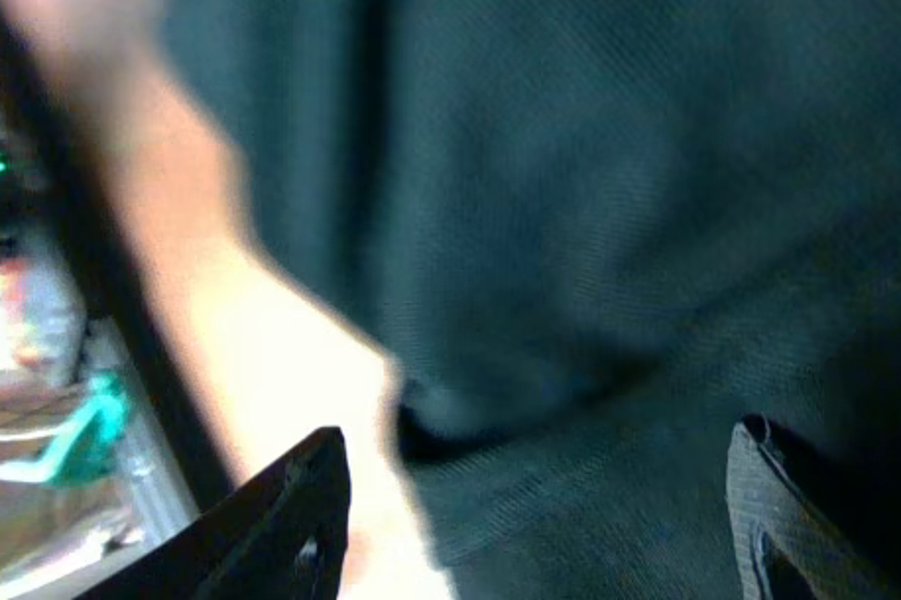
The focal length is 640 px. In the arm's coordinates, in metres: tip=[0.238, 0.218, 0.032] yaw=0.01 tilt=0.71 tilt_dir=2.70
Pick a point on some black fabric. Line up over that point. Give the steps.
Black fabric: at (705, 150)
Spot straight below the gripper: (662, 395)
Offset right in the picture: about 0.010 m
Offset up in the picture: about 0.048 m
Picture right, in the arm's axes = (cos(yaw), sin(yaw)) = (cos(0.01), sin(0.01)) = (1.000, 0.010)
Picture up, in the arm's axes = (-sin(yaw), cos(yaw)) = (-0.010, 1.000)
Move = offset right * picture right + offset up * picture up = 0.010 * (1.000, 0.010) + 0.048 * (-0.010, 1.000) = (0.010, 0.048) m
Goal = tip + move = (0.238, 0.218) + (0.010, 0.048) = (0.248, 0.266) m
Distance to move = sqrt(0.010^2 + 0.048^2) = 0.049 m
Lined up before the move (within 0.02 m)? 0.049 >= 0.02, so no
